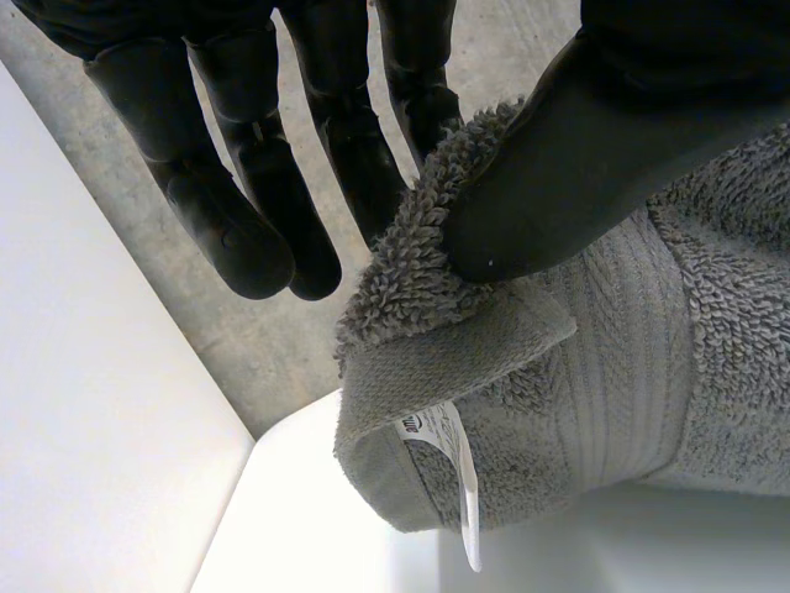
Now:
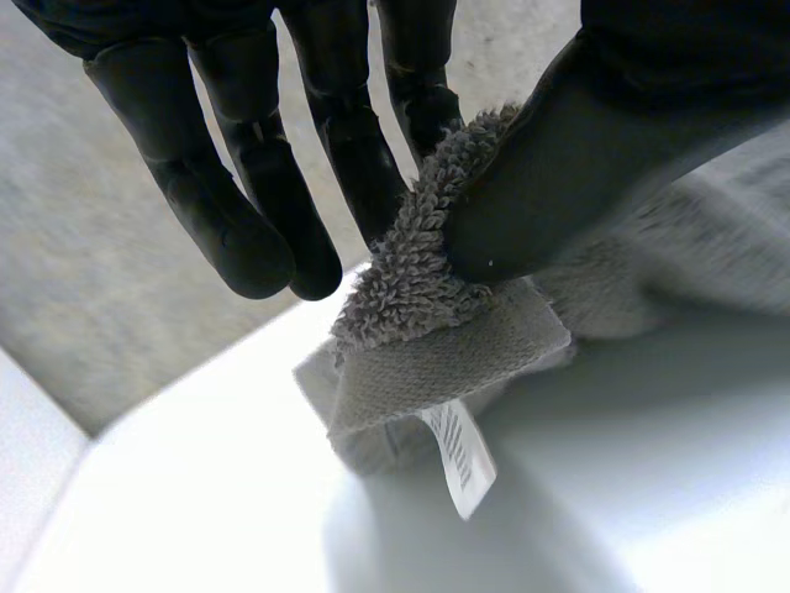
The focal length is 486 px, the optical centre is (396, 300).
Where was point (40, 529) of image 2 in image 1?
[219, 514]
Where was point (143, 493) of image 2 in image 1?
[309, 498]
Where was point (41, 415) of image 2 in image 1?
[219, 412]
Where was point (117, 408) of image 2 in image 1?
[277, 413]
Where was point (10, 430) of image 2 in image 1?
[199, 423]
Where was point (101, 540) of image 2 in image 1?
[274, 536]
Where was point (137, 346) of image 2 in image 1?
[298, 358]
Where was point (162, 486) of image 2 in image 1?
[326, 494]
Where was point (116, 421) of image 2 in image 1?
[275, 425]
